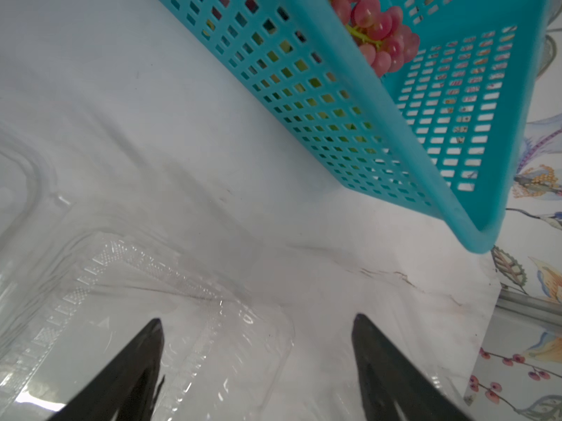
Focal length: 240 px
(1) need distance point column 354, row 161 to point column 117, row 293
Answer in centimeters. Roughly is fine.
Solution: 17 centimeters
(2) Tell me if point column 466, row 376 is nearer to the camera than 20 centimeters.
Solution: no
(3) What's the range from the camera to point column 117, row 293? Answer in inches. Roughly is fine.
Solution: 5 inches
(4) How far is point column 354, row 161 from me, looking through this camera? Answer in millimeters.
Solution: 174 millimeters
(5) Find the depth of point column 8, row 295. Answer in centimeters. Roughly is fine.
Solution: 10 centimeters
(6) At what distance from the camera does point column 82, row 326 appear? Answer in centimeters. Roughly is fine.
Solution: 12 centimeters
